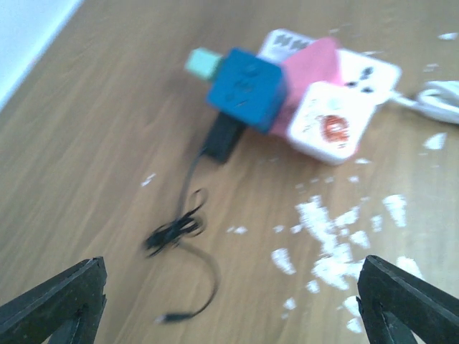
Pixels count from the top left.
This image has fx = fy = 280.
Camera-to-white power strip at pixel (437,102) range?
about 12.2 inches

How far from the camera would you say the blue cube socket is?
about 10.3 inches

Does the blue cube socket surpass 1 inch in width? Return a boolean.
true

